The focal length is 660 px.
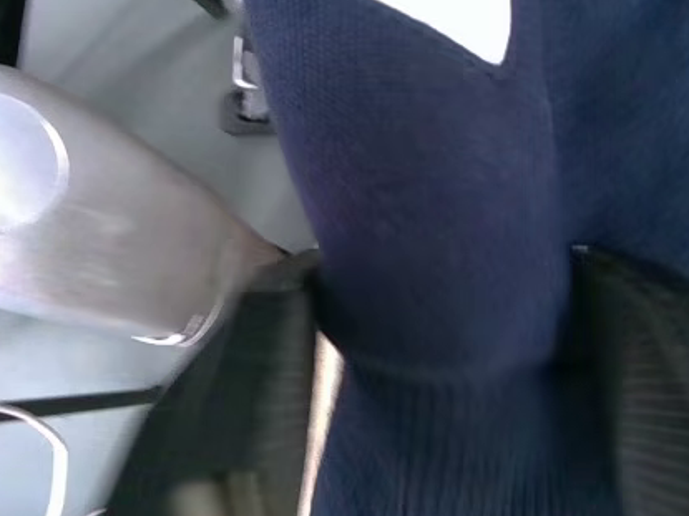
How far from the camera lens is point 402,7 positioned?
0.255ft

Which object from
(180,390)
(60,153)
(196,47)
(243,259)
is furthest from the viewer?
(196,47)

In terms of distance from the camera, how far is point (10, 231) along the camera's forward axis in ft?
0.925

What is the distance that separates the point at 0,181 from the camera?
0.274m

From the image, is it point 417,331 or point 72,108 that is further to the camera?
point 72,108

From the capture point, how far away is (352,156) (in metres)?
0.078

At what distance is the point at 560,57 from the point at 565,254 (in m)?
0.032

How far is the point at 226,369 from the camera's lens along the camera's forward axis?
72 millimetres

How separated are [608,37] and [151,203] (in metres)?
0.278

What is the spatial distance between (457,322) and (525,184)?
0.062 ft

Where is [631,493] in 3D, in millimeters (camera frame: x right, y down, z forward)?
(35, 29, 79)

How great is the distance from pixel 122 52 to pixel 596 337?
3.308ft

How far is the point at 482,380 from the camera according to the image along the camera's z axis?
0.083 metres

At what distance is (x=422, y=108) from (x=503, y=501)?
0.051 metres

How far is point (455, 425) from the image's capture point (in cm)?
8.5

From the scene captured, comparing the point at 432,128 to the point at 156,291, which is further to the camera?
the point at 156,291

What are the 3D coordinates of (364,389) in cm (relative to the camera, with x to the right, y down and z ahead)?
(0.3, 1.7, 8.7)

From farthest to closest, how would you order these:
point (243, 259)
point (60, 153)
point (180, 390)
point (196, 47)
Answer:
point (196, 47)
point (243, 259)
point (60, 153)
point (180, 390)

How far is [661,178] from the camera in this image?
86 mm

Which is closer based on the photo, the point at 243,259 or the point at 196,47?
the point at 243,259

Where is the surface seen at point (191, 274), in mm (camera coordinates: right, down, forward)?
(-82, 9, 365)

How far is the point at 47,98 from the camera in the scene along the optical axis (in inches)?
11.35
